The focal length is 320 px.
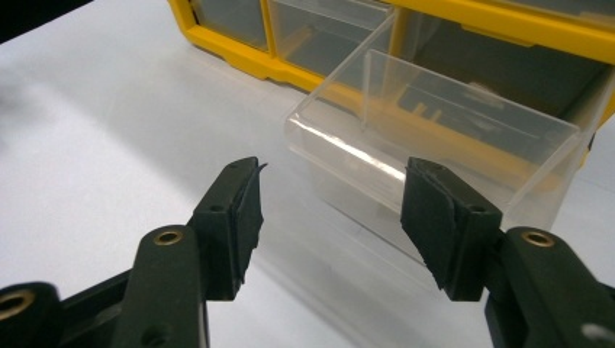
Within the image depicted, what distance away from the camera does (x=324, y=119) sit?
0.596 feet

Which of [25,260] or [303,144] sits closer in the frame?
[303,144]

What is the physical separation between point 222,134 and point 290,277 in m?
0.150

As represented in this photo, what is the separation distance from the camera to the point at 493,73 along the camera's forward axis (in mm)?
225

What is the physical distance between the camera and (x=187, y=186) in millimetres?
260

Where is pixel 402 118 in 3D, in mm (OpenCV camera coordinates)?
(64, -37, 210)

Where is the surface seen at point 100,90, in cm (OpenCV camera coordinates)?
(-22.4, -9.1, 34.1)

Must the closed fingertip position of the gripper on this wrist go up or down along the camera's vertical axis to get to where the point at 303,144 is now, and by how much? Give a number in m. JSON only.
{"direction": "up", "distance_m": 0.021}

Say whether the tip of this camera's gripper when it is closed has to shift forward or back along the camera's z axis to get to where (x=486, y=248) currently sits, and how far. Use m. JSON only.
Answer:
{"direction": "back", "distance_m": 0.038}

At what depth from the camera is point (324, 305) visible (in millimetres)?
200

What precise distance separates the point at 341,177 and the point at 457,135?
0.089 meters

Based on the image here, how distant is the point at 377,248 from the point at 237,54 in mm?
240

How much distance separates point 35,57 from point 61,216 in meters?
0.265

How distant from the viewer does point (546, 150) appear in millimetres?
157

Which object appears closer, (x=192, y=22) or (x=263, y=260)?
(x=263, y=260)

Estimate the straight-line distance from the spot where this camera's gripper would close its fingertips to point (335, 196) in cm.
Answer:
10.3

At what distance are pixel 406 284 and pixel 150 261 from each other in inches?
7.10

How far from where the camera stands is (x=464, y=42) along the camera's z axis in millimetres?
223

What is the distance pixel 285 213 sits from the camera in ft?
0.786

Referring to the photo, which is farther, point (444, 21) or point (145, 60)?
point (145, 60)

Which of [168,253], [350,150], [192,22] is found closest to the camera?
[168,253]

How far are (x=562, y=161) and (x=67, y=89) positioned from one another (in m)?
0.442

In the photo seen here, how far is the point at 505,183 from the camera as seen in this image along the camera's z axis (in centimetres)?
18.8

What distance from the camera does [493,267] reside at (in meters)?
0.072

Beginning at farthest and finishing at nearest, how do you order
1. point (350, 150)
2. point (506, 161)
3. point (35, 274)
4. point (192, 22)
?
point (192, 22)
point (35, 274)
point (506, 161)
point (350, 150)

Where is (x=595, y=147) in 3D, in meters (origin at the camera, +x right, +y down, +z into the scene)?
(0.237, -0.022, 0.257)

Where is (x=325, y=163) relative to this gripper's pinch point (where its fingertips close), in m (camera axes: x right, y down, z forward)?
(0.000, -0.012, 0.040)
